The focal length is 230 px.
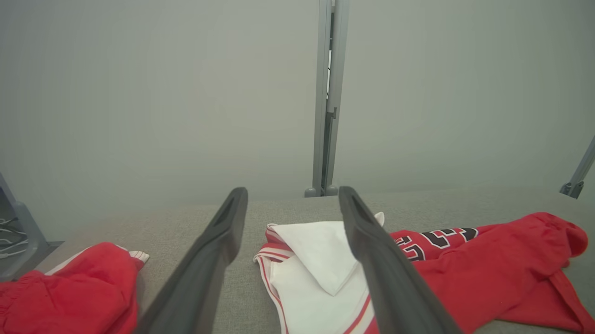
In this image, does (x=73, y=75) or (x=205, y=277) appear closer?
(x=205, y=277)

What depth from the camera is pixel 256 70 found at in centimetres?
60.3

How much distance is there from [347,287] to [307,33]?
0.593m

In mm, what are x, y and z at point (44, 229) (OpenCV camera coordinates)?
(-880, 186, 741)

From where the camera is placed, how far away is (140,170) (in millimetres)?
686

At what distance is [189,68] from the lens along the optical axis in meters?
0.584

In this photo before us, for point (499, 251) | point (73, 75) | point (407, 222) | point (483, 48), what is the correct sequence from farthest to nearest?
1. point (483, 48)
2. point (73, 75)
3. point (407, 222)
4. point (499, 251)

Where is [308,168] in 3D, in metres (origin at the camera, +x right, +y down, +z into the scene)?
(0.033, -0.028, 0.745)

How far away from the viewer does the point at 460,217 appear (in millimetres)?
399

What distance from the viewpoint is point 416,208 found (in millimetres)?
432

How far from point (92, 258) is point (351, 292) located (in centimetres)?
30.3

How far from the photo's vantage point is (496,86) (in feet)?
2.246

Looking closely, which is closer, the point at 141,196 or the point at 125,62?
the point at 125,62

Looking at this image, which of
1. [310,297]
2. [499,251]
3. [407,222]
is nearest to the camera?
[310,297]

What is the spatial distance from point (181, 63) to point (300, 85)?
0.314 meters

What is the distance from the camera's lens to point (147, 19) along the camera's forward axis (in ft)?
1.732

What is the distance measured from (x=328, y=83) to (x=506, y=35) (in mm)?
531

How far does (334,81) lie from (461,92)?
0.396 meters

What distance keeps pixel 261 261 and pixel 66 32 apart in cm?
72.9

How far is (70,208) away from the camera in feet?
2.351

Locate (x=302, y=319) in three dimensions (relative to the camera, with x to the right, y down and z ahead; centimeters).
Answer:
(0.4, 13.2, 20.8)

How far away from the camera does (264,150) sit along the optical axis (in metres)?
0.700

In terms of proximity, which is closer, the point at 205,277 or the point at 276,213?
the point at 205,277
